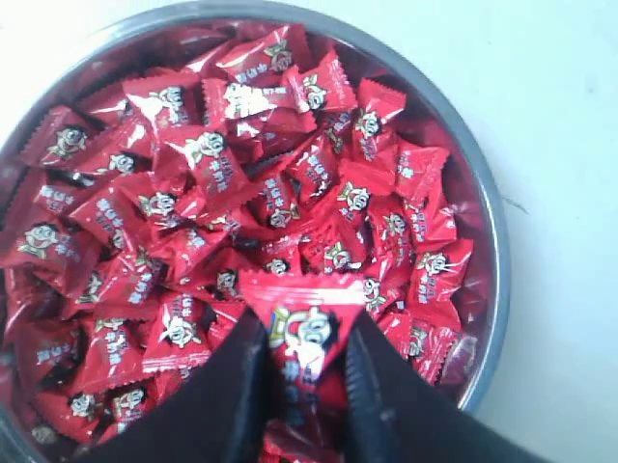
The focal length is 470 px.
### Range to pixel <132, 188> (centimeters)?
21.2 centimeters.

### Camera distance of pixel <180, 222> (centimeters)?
21.4 centimeters.

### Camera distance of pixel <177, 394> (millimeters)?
77 millimeters.

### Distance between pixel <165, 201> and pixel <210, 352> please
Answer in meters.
0.071 meters.

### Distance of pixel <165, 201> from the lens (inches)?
8.3 inches.

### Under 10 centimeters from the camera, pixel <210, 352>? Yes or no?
No.

